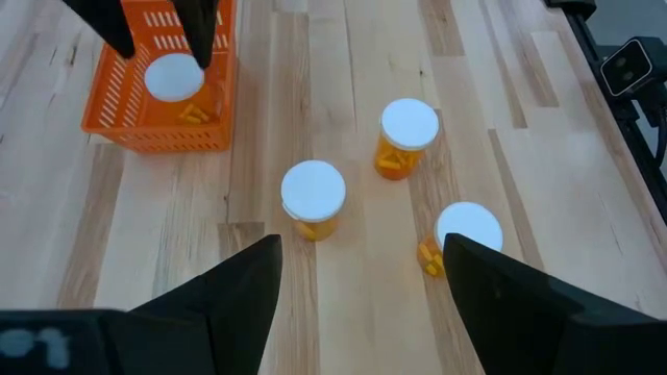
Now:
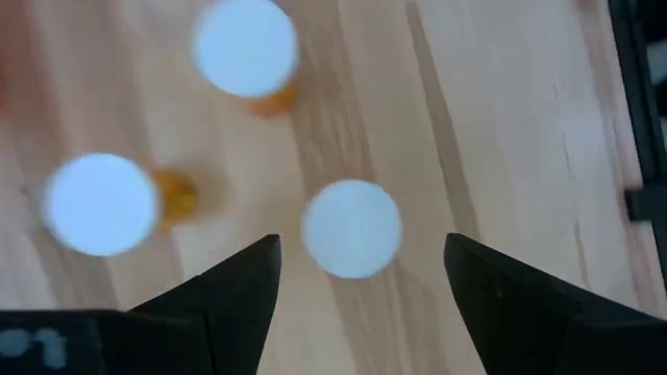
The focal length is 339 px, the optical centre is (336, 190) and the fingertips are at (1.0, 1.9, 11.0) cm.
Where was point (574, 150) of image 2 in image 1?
[624, 243]
